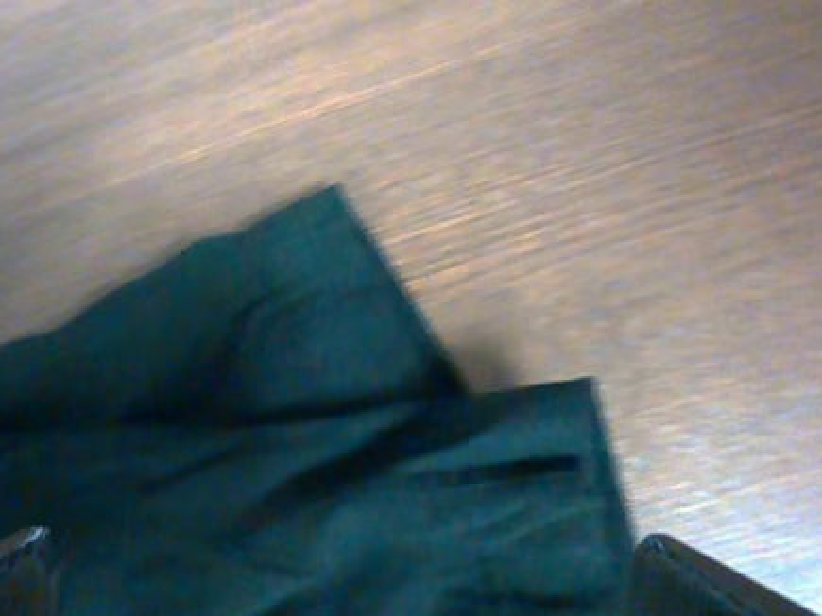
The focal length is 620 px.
> Current distance from fingertips to the black cloth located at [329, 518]?
14.7 cm.
